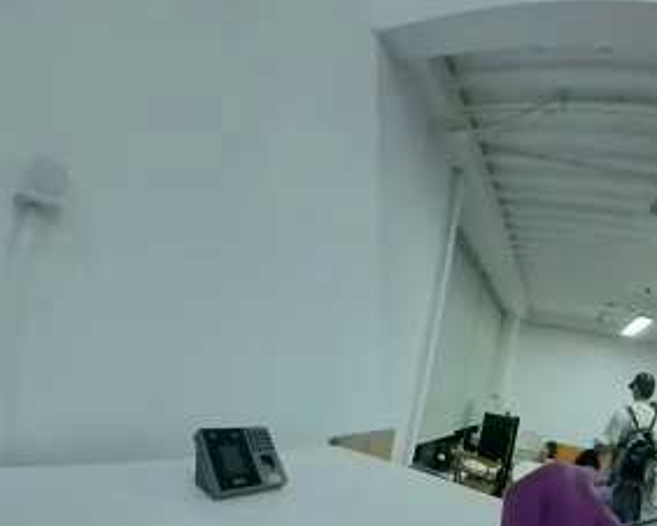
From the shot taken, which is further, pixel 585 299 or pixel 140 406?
pixel 585 299

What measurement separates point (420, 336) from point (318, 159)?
4.078 feet

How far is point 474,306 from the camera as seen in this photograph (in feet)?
11.683

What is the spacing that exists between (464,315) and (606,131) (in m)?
2.056

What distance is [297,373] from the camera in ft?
3.769

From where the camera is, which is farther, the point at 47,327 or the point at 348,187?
the point at 348,187

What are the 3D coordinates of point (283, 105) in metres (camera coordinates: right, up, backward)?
(-0.139, 0.481, -1.112)

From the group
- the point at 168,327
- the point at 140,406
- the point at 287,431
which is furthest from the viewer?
the point at 287,431

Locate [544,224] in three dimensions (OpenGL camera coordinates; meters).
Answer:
(1.920, 0.454, -2.977)

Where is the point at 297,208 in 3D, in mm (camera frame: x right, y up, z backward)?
(-99, 174, -1168)

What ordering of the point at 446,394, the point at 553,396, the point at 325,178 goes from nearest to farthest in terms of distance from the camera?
the point at 325,178
the point at 446,394
the point at 553,396

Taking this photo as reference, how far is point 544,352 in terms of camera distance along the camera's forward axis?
4.074 m

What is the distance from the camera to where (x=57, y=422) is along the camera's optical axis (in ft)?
1.847

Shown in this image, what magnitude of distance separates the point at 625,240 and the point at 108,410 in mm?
3715

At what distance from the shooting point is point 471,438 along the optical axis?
12.102ft

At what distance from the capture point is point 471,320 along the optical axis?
352.2 cm

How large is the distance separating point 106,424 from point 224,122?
2.548ft

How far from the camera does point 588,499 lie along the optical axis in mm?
149

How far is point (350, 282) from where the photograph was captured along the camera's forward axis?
1.412m

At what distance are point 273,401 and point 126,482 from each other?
588 mm

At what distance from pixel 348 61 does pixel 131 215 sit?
102.1 cm

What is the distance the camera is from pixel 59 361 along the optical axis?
1.946 ft

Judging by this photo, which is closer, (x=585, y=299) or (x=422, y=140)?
(x=422, y=140)
